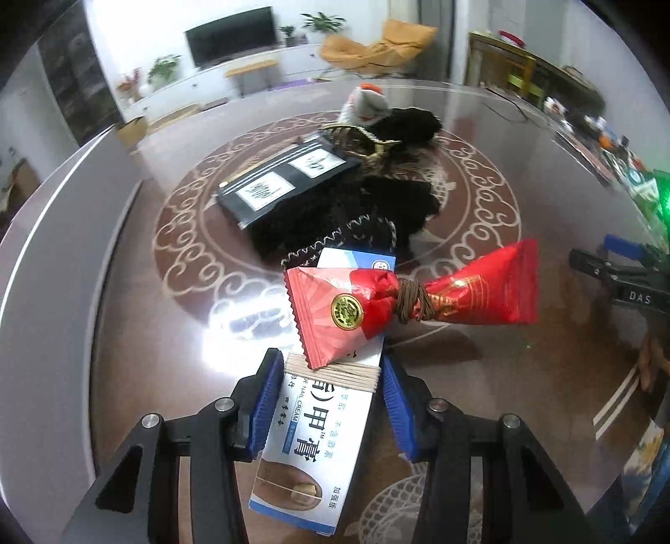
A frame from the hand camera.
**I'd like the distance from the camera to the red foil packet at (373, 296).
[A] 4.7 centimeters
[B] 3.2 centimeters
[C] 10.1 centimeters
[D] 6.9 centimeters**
[C]

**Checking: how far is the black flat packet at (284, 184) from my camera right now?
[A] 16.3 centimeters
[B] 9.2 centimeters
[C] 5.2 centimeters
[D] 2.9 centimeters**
[A]

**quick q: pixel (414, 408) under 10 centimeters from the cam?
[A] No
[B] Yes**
[B]

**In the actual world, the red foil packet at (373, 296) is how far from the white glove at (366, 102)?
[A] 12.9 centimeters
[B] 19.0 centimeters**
[B]

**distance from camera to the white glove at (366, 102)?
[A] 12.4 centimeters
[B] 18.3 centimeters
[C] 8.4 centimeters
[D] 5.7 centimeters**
[B]

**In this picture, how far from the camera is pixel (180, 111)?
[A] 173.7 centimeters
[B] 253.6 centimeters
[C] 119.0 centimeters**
[A]

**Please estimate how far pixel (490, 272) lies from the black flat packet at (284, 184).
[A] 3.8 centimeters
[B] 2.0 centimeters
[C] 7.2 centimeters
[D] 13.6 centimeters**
[D]

